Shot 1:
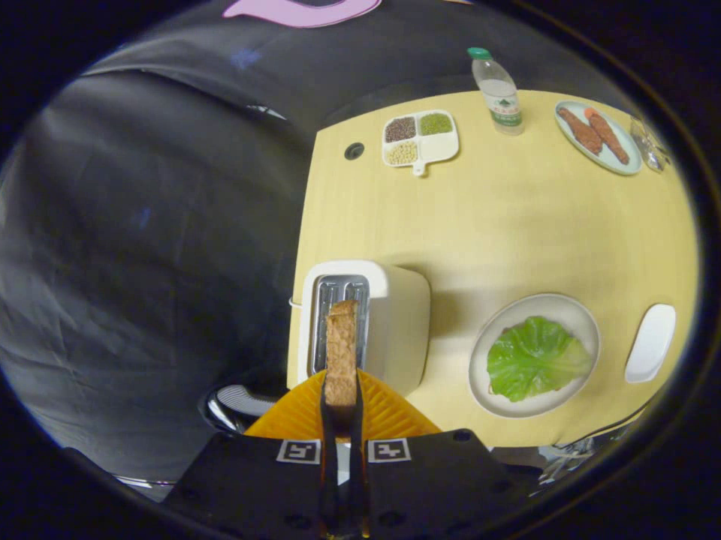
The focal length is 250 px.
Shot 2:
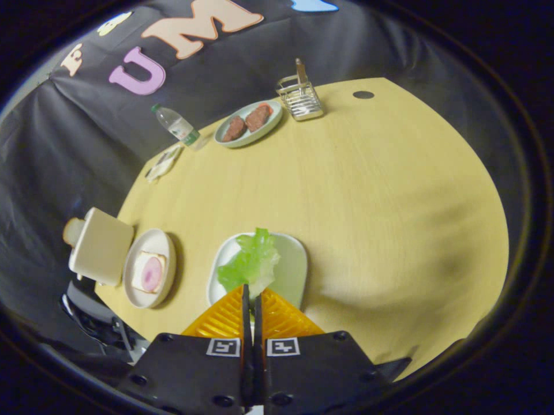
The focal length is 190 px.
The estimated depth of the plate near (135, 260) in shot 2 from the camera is 37cm.
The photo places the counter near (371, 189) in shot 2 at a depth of 26cm.
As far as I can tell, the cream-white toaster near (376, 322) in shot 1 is 24cm from the camera.
